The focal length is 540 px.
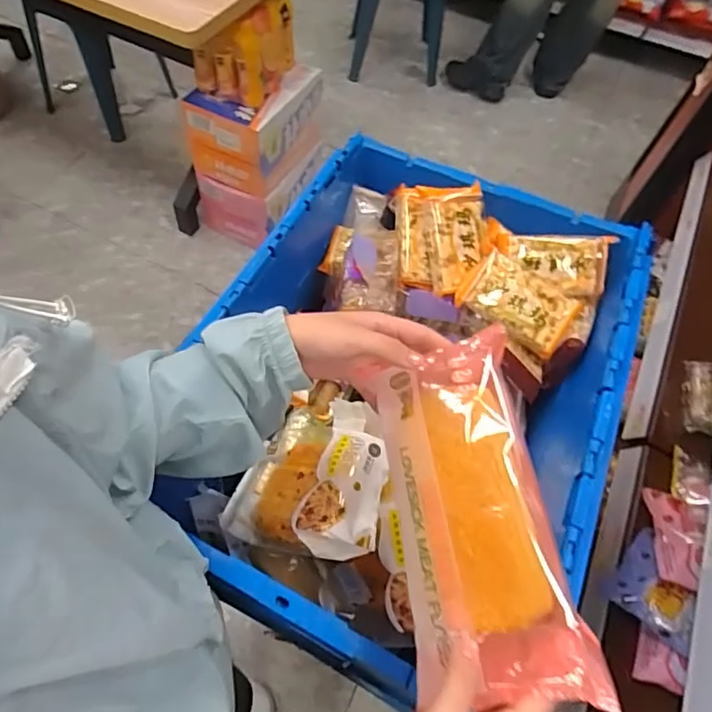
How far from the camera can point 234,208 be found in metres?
1.662

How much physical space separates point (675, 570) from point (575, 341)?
39.6 cm

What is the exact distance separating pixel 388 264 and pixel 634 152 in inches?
87.43

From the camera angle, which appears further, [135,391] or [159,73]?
[159,73]

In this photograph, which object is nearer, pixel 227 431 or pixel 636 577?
pixel 227 431

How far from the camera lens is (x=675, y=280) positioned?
132.8 cm

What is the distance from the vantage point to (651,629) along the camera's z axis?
2.635ft

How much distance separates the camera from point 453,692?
311mm

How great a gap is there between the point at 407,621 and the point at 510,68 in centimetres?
245.7

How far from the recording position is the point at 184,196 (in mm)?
1736

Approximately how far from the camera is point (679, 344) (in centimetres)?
111.2

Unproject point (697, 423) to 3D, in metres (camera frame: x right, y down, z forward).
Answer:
(0.588, 0.114, 0.995)

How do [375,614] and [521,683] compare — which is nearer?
[521,683]

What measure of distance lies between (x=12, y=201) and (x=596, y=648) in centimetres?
210.2

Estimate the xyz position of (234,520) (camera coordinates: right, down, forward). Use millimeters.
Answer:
(-128, 168, 554)

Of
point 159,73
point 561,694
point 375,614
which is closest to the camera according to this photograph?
point 561,694

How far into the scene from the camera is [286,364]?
396mm

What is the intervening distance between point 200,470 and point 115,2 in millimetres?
1117

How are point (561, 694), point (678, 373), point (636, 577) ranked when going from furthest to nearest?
point (678, 373) > point (636, 577) > point (561, 694)

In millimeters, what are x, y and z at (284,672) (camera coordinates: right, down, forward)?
(-149, 633, 1102)

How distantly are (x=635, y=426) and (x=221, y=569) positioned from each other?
2.832ft

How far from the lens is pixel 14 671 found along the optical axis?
19.2 centimetres

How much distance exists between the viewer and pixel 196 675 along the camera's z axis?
1.093ft
